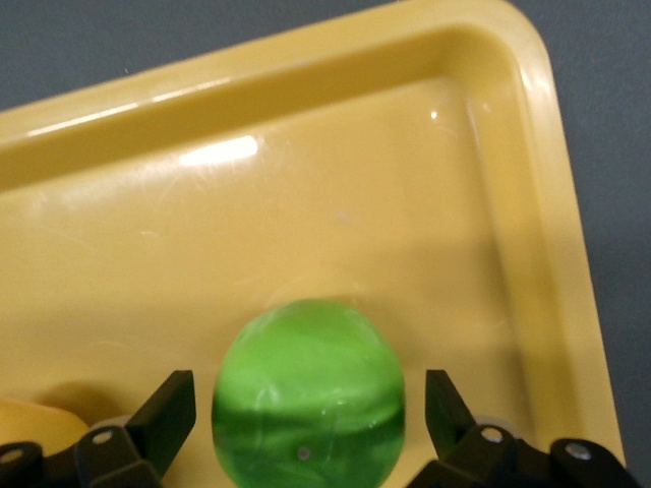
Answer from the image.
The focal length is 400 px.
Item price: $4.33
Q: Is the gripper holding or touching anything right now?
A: It doesn't appear to be holding anything, as there are visible gaps between its fingers and the green object between them.
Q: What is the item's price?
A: The item's price is $4.33.
Q: If I'm looking through this camera, how far away is point [353, 95]?
A: approximately 7.0 inches
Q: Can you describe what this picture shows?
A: A shiny green rounded object and part of a yellowish rounded object sit in a yellow tray on a dark grey surface, with two black gripper fingers at the bottom of the view.
Q: Depth estimate for the point at [308, 391], please.
A: approximately 5.0 inches
Q: Is point [592, 150] out past 5 inches from the camera? Answer yes or no.
A: yes
